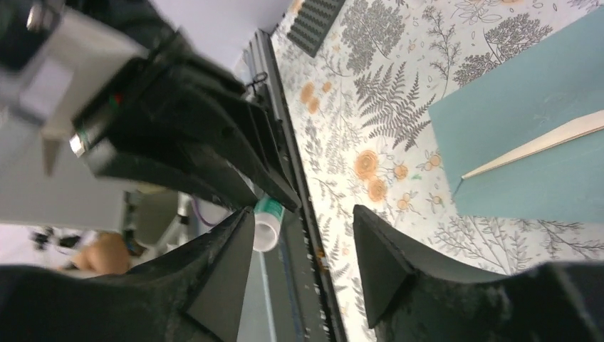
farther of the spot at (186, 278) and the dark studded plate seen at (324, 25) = dark studded plate seen at (324, 25)
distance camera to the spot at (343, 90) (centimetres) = 47.7
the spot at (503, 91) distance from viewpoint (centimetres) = 28.8
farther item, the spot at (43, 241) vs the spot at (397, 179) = spot at (43, 241)
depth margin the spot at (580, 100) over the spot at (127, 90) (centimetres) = 9.8
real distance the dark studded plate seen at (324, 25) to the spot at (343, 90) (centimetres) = 15.4
